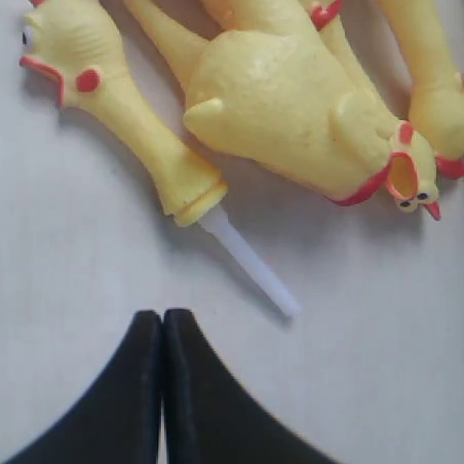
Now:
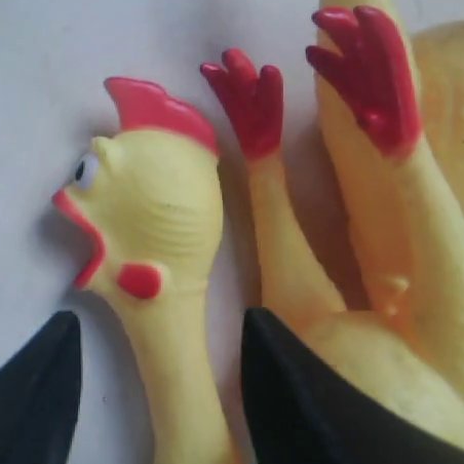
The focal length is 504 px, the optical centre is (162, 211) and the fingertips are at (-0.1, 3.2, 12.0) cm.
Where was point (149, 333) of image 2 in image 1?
[108, 106]
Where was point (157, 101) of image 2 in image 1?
out of view
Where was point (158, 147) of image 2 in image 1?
[57, 2]
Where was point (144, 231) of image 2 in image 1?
[73, 51]
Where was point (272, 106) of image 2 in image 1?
out of view
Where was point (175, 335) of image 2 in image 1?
[122, 101]
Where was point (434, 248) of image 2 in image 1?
out of view
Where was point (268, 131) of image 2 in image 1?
out of view
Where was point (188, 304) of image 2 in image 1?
[121, 81]
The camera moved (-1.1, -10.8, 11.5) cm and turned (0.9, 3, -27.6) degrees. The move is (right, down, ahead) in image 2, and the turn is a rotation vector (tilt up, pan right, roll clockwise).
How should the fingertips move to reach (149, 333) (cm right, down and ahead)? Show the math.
In image 1: (108, 106)
Lens distortion: small
With the camera's turn undone = (108, 106) rotated by (-0.9, -3, 27.6) degrees = (136, 94)
Shift in y = 94 − 333 = -239 px
Pixels from centre = 94 − 211 = -117 px
Depth = (focal length × move down − pixels from centre × move ahead) / shift = (504 × (-10.8) − (-117) × 11.5) / (-239) = (-5443.2 − (-1345.5)) / (-239) = -4097.7 / (-239) = 17.1 cm
Right of the camera = (x − centre x) × depth / focal length = (149 − 162) × 17.1 / 504 = -0.4 cm
Down from the camera = (y − centre y) × depth / focal length = (333 − 211) × 17.1 / 504 = 4.1 cm
From the fingertips = (right, down, depth) − fingertips = (-0.4, 4.1, 17.1) − (-0.1, 3.2, 12.0) = (-0.3, 0.9, 5.1) cm
Between the fingers? no
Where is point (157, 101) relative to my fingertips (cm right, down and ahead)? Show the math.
In image 1: out of view, so can't triangulate
Estimated depth ≈ 16.8 cm
Right of the camera = (x − centre x) × depth / focal length = (157 − 162) × 16.8 / 504 = -0.2 cm
Down from the camera = (y − centre y) × depth / focal length = (101 − 211) × 16.8 / 504 = -3.7 cm
From the fingertips = (right, down, depth) − fingertips = (-0.2, -3.7, 16.8) − (-0.1, 3.2, 12.0) = (-0.1, -6.9, 4.8) cm
Between the fingers? no
